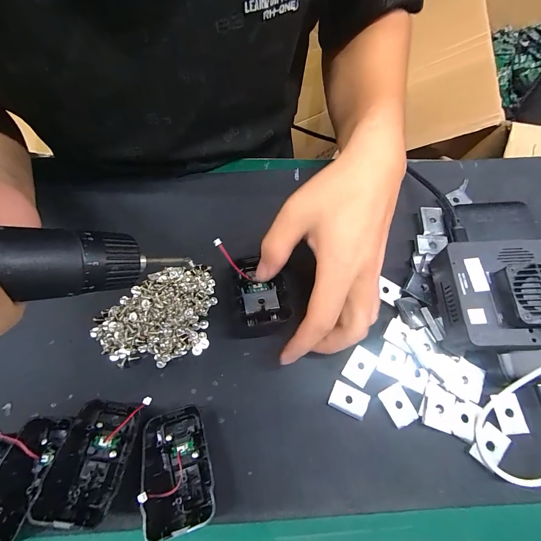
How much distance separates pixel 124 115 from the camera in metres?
0.229

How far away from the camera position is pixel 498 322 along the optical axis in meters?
0.194

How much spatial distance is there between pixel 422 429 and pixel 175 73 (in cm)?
32.0

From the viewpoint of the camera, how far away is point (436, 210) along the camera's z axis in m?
0.275

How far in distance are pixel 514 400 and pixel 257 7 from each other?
0.334m

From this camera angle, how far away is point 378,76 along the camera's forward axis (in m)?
0.227

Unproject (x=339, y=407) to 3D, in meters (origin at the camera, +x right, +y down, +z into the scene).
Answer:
(0.054, 0.106, 0.224)

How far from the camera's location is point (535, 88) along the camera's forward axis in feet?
2.056

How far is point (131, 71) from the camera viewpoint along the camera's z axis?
0.667 ft

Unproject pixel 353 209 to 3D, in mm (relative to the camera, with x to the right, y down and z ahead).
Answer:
(53, -39, 184)

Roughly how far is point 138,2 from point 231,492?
0.325 m

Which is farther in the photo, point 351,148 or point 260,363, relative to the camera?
point 260,363

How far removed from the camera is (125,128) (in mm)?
238

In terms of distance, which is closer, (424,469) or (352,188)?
(352,188)

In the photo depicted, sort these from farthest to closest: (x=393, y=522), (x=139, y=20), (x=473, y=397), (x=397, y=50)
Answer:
1. (x=397, y=50)
2. (x=473, y=397)
3. (x=393, y=522)
4. (x=139, y=20)

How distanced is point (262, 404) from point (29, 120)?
27.1 centimetres

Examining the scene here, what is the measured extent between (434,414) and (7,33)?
1.214 feet

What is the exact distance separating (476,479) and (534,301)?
134 millimetres

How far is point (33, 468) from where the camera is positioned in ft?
0.681

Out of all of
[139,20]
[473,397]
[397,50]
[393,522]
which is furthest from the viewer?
[397,50]

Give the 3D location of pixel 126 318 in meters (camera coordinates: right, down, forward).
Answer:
(-0.123, 0.041, 0.247)

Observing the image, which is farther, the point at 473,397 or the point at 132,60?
the point at 473,397

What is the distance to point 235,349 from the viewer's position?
24.5 cm
